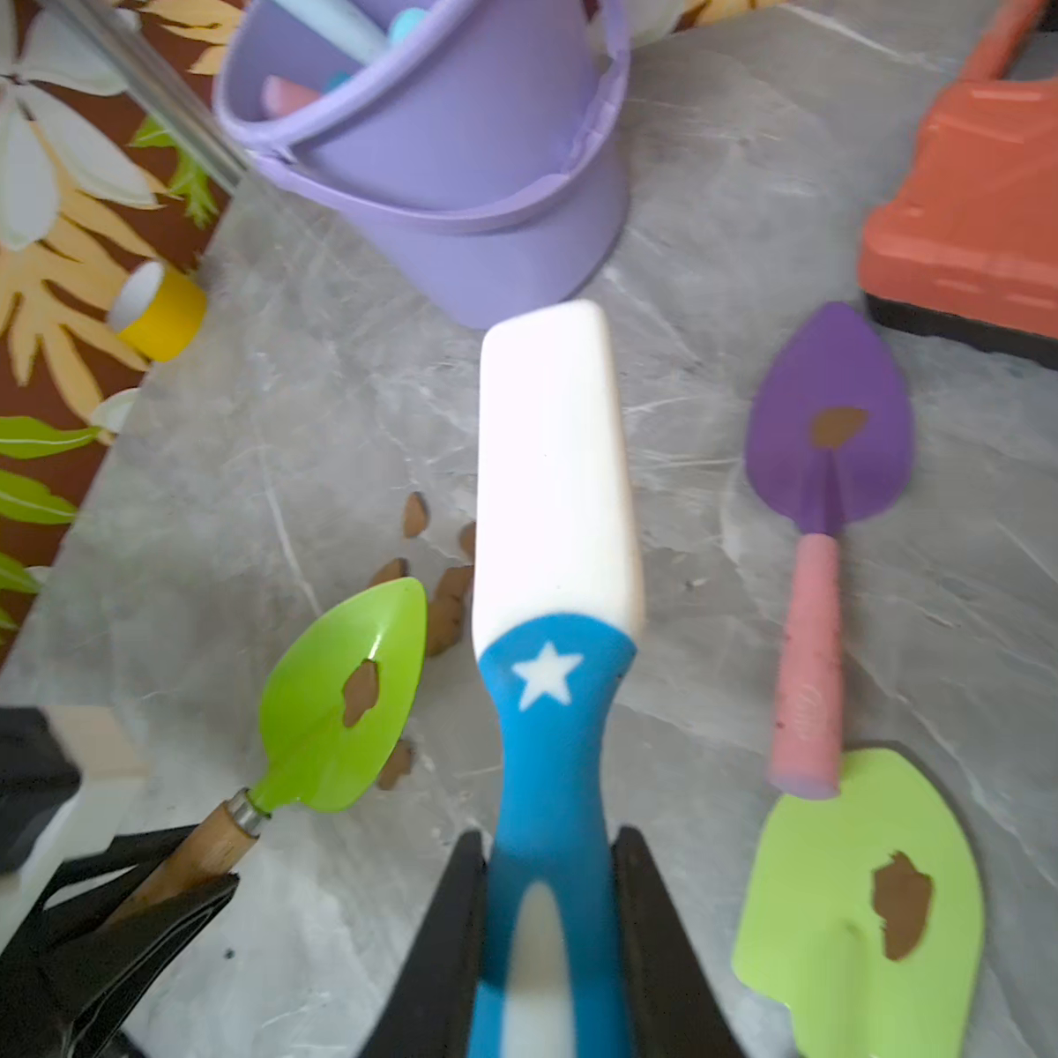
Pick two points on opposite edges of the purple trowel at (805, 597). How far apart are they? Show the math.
Real span ≈ 21.1 cm
Opposite edges: (775, 785), (852, 306)
Apparent span = √((852 - 775)² + (785 - 306)²) = 485 px
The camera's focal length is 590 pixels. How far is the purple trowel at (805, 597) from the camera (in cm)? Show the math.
Distance = focal length × real span / apparent span = 590 × 21.1 / 485 = 25.7 cm
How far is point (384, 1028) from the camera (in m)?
0.062
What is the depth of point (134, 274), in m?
0.675
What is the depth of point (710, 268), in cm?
35.9
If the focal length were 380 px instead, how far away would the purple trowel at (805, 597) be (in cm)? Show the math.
Distance = focal length × real span / apparent span = 380 × 21.1 / 485 = 16.5 cm
